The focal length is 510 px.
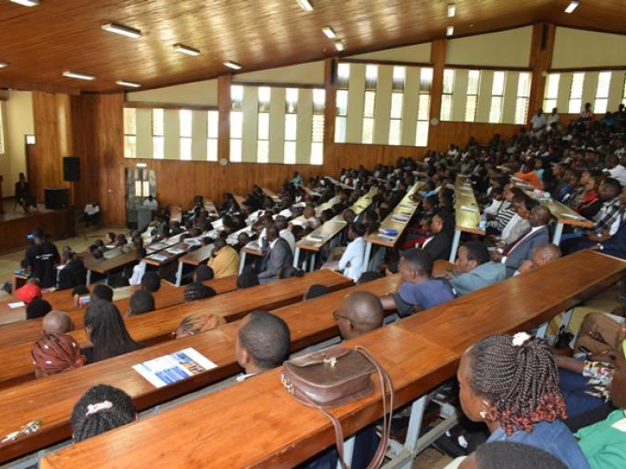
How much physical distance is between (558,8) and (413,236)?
11.5 meters

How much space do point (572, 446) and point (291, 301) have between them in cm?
271

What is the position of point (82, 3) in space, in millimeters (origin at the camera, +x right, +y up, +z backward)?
(-3168, 3187, -7071)

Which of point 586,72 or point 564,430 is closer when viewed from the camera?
point 564,430

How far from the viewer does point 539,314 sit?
8.44 feet

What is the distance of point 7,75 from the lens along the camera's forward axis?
482 inches

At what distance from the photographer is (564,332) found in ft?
11.7

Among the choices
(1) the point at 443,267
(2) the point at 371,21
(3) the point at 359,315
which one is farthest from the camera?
(2) the point at 371,21

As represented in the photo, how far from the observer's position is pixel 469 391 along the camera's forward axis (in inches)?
64.7

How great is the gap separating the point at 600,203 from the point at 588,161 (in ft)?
11.9

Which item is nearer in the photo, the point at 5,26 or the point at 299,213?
the point at 5,26

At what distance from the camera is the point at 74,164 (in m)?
15.8

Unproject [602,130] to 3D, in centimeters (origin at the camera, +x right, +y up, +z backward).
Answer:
(758, 273, -1351)

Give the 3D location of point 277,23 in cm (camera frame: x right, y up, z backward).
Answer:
(-73, 438, -1069)

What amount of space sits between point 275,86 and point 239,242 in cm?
1014

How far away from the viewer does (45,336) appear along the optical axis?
117 inches

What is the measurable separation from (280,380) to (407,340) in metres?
0.65

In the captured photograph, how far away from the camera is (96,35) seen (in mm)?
9104

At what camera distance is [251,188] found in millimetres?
17352

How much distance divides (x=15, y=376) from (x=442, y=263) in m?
3.69

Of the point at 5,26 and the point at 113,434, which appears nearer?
the point at 113,434

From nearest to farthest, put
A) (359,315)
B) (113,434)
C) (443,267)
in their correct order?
(113,434)
(359,315)
(443,267)

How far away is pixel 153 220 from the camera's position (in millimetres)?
16497
